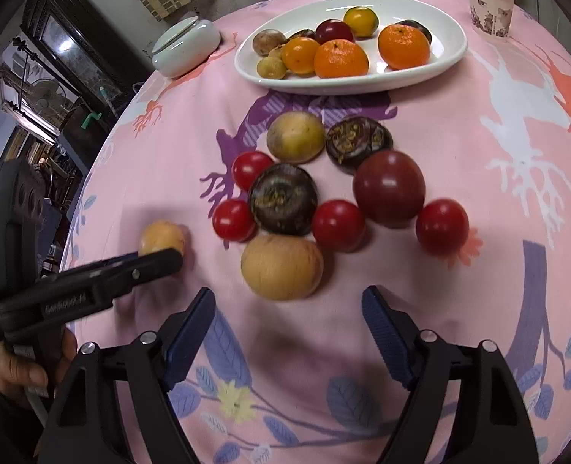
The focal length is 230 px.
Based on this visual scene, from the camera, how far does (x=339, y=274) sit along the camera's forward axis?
12.8 cm

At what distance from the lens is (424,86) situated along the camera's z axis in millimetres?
142

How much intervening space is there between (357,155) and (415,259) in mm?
68

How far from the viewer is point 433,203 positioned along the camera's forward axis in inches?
3.84

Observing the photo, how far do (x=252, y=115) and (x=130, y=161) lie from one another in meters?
0.208

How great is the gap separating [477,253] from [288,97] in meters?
0.196

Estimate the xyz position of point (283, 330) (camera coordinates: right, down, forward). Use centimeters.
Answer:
(-0.2, 5.8, 13.0)

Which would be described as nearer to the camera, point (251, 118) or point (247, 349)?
point (247, 349)

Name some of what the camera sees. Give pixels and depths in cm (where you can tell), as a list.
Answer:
- paper cup (490,6)
- tan striped fruit (283,268): 10.3 cm
- white oval plate (449,45)
- pale lidded jar (186,47): 27.6 cm
- large dark red fruit (389,188): 10.0 cm
- greenish-yellow fruit (296,136): 14.1 cm

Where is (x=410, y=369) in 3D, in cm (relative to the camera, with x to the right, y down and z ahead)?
(4.0, 4.4, 5.7)

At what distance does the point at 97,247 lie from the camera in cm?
24.9

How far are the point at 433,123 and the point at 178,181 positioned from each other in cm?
23.1

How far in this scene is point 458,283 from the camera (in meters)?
0.099

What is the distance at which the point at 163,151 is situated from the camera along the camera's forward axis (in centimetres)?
24.5

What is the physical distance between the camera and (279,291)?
0.105 m

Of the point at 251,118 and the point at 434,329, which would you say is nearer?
the point at 434,329

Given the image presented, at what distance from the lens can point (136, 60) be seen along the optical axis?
35.11 inches

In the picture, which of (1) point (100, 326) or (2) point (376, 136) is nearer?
(2) point (376, 136)
